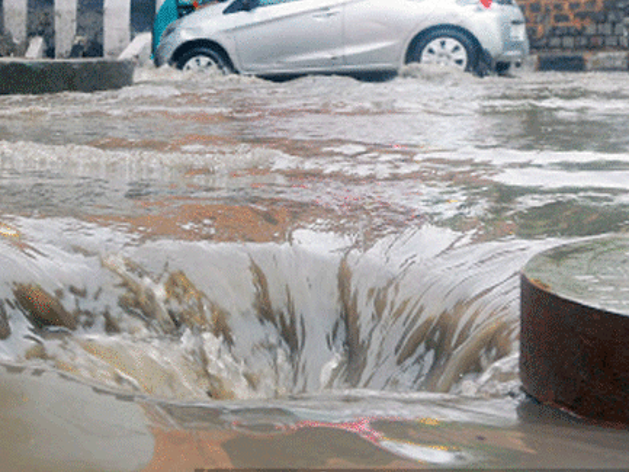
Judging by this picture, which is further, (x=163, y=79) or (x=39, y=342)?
(x=163, y=79)

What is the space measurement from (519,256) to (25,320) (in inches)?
39.0

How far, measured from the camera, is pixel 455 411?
1.38 m

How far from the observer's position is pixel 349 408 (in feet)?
4.43

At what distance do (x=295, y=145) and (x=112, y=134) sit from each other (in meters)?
1.03

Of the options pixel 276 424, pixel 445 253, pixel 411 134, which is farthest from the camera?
pixel 411 134

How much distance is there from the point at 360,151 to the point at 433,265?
202cm

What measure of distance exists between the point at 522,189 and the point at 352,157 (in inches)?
39.0

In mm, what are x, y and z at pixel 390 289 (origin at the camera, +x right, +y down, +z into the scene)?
(149, 106, 2281)

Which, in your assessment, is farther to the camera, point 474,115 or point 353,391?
point 474,115

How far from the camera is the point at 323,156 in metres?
4.19

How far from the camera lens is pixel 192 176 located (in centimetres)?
354

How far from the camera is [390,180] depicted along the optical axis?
3463mm

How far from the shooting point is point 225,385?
2018mm

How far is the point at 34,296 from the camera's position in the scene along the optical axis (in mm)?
2078

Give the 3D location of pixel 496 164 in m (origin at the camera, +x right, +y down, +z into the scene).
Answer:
(0.61, -0.24, 3.89)

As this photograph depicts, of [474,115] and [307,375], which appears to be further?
[474,115]

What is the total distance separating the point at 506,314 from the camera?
1.96 meters

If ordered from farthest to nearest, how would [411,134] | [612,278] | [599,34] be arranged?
[599,34]
[411,134]
[612,278]

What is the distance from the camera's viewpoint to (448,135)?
16.5 ft

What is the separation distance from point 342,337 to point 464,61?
923 cm

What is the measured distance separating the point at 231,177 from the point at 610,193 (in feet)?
3.66

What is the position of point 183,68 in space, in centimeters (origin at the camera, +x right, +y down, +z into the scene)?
(-139, -178, 1220)
